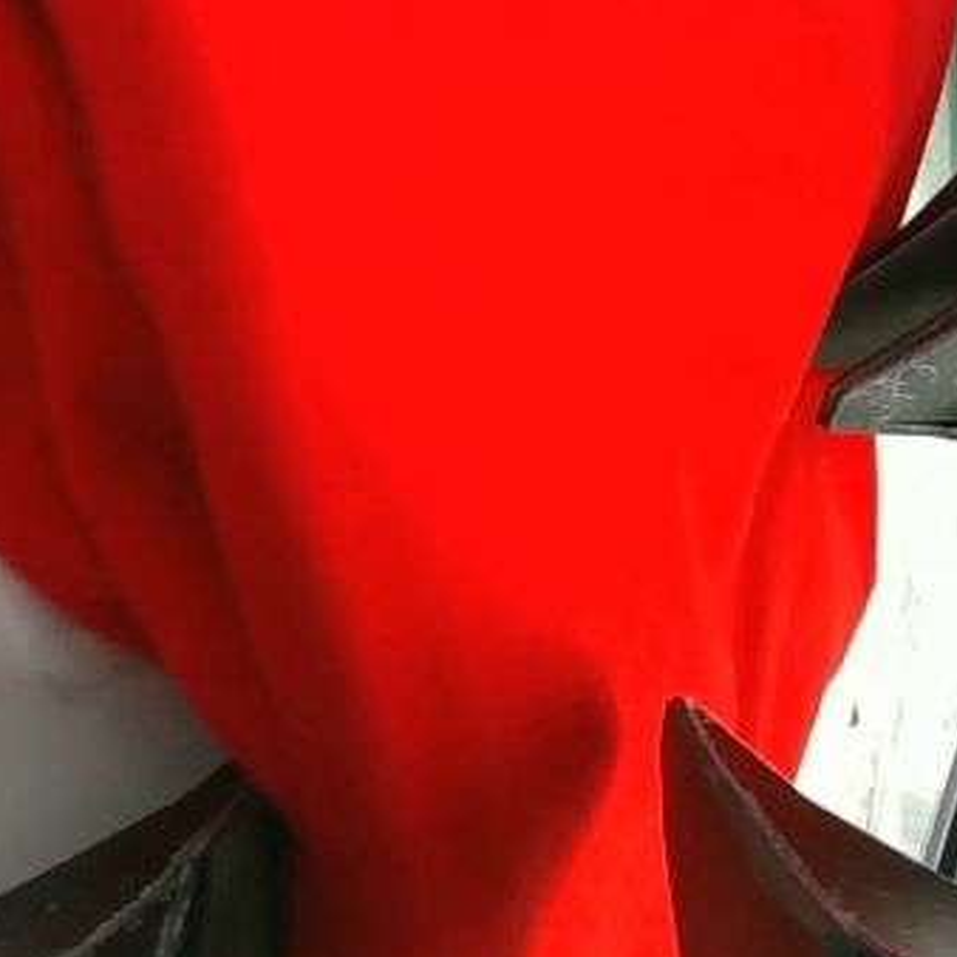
The lateral shift required before the jaws line up with the red cloth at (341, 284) is 1.3 cm left.
The approach depth from the fingertips to the red cloth is about 1.0 cm.
